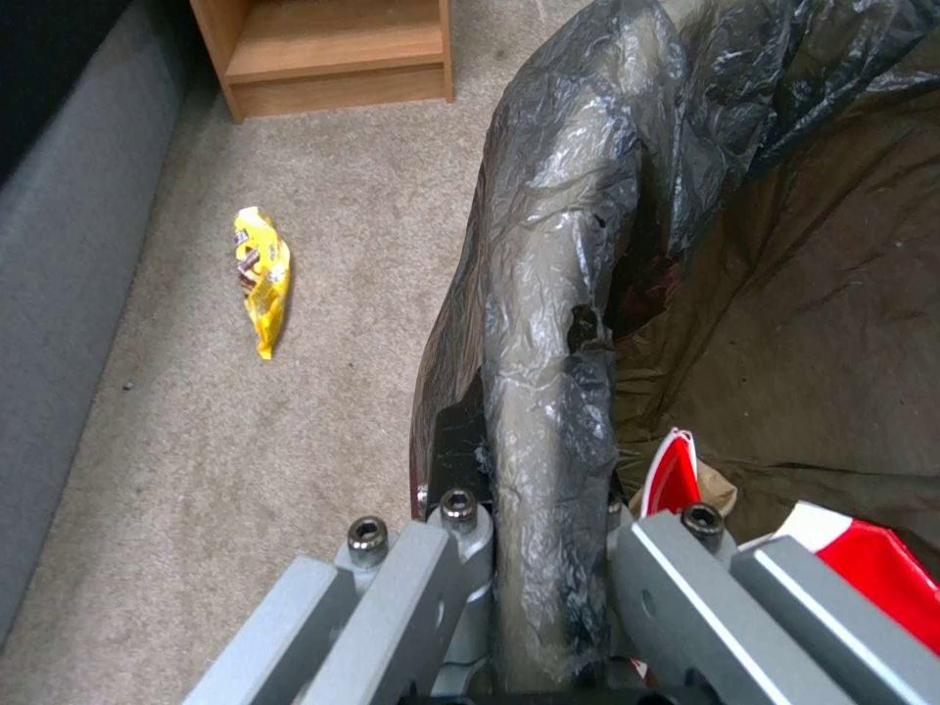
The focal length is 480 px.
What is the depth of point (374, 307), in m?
0.637
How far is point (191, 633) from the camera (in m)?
0.460
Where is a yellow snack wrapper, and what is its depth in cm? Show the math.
Location: (263, 279)
Edges: (241, 285), (291, 280)
Apparent size = sqrt((291 - 241)^2 + (285 - 280)^2) = 50 px
Real size ≈ 7.0 cm
Distance = focal length * real size / apparent size = 480 * 7.0 / 50 = 67.2 cm
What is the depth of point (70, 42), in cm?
58.3
